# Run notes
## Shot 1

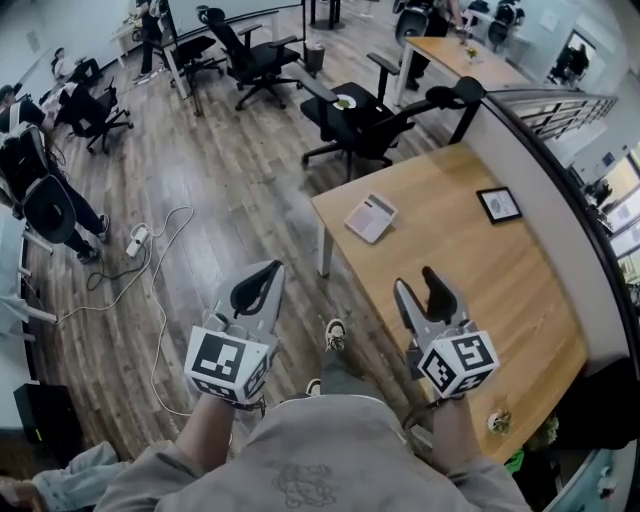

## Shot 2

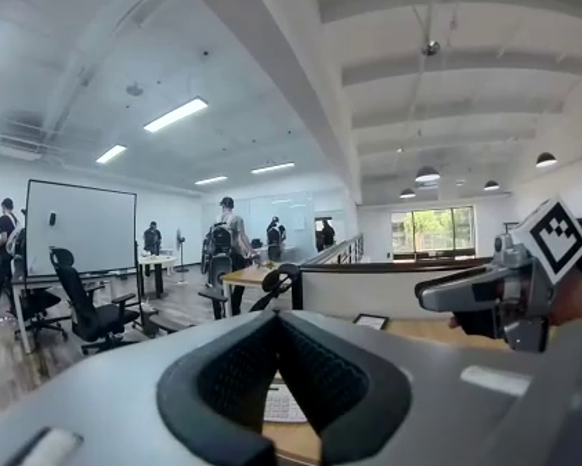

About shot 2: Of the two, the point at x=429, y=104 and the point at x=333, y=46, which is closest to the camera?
point at x=333, y=46
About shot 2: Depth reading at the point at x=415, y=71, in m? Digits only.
2.66
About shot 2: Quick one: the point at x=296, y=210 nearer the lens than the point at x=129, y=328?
Nope
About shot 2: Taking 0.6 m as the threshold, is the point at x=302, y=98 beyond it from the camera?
Yep
